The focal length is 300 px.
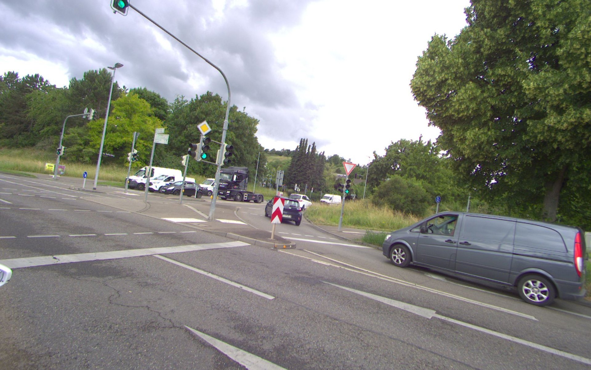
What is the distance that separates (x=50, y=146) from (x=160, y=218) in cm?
4703

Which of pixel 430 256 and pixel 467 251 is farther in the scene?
pixel 430 256

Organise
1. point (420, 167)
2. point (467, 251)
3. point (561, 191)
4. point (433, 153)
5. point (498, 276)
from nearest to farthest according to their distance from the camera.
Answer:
point (498, 276)
point (467, 251)
point (561, 191)
point (433, 153)
point (420, 167)

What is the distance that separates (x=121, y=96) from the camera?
4947cm

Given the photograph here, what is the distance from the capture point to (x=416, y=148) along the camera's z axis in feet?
117

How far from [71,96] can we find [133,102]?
8916 mm

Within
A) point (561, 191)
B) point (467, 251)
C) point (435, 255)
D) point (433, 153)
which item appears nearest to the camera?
point (467, 251)

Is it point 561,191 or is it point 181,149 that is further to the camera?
point 181,149

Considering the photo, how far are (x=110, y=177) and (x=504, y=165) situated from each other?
4006cm

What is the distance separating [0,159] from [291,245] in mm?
48461

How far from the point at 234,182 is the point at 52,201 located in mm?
21022

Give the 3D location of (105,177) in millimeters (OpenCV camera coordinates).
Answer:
(-23040, -1810, 36636)

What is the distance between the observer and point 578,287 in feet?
20.4

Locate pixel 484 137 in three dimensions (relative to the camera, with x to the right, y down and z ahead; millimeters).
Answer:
(5650, -1607, 9168)

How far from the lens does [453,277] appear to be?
872 centimetres

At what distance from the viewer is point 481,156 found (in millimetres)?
9586

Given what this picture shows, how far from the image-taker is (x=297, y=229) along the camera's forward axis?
1542 centimetres

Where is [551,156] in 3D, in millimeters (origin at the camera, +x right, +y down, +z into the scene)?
(7760, -1072, 9247)

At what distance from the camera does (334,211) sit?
25193mm

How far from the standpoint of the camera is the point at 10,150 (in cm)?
5252

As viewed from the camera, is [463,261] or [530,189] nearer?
[463,261]

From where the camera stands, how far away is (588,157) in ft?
26.2

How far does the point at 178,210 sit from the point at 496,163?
531 inches
